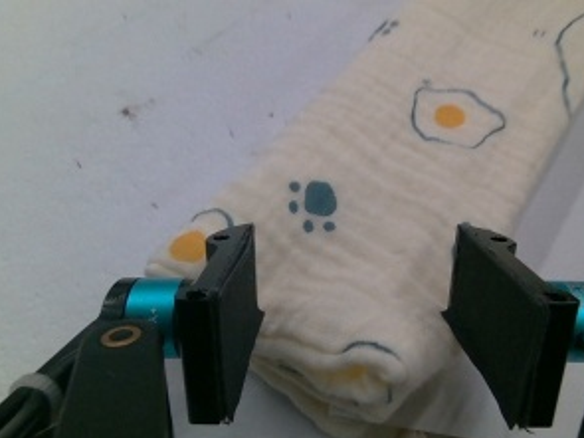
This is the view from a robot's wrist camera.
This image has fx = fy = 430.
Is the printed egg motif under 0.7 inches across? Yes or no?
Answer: no
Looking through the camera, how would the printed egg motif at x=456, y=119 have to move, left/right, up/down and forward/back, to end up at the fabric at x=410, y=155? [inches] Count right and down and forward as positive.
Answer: [-0.7, +0.5, -0.3]
